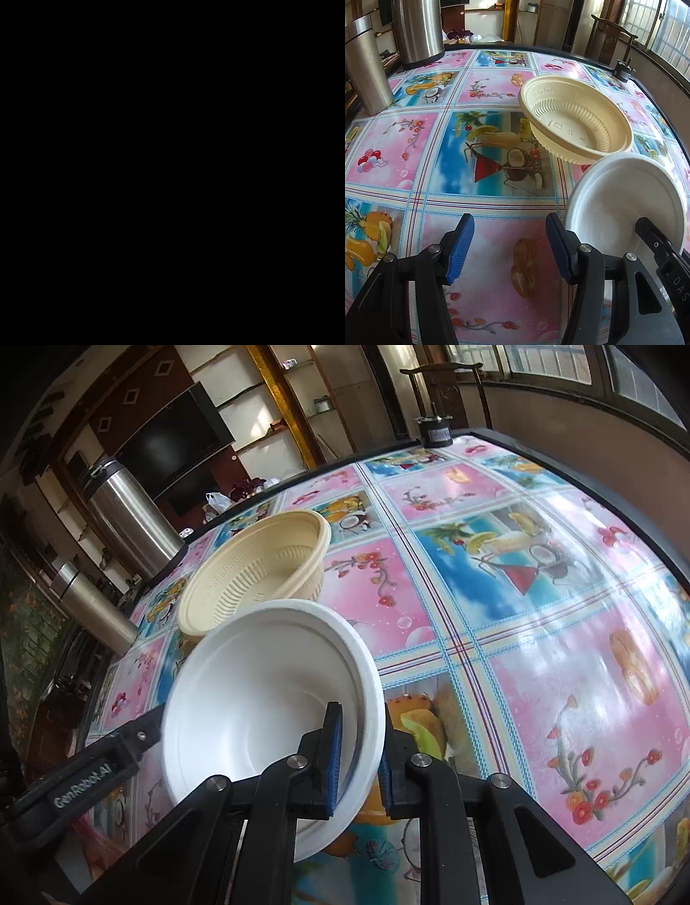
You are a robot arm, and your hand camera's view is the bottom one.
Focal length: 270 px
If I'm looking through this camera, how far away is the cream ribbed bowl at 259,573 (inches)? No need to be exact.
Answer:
10 inches.
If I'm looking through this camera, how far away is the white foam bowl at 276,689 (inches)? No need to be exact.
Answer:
6 inches.
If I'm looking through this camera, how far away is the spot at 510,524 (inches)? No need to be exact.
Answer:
8 inches.
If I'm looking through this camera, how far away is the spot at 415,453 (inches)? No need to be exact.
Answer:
15 inches.
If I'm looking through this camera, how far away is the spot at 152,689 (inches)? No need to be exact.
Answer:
9 inches.
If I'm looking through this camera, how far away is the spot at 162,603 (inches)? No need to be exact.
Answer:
14 inches.
